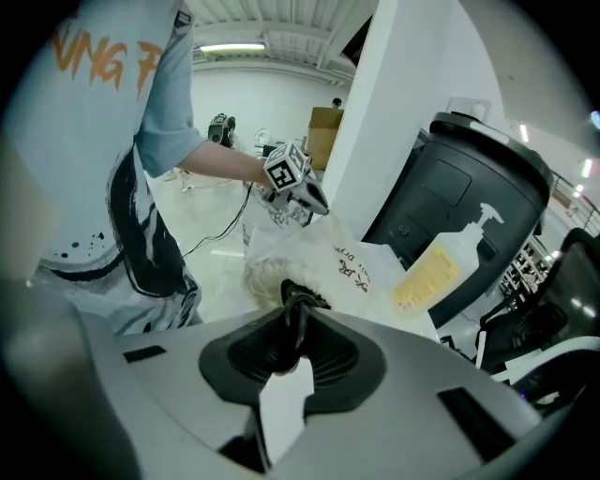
please estimate depth for the point at (403, 291)
Report lengths in meters. Number only.
0.28
nearer the camera? the point at (197, 211) or the point at (197, 194)
point at (197, 211)
From this vantage point, how far off is the point at (211, 170)? Report lengths in meters. Number only.
0.28
Depth order question: does the point at (386, 304) come after the point at (182, 226) going away from the camera? (Y/N)
N.
depth of the point at (187, 179)
Report lengths in meters. Number only.
2.02
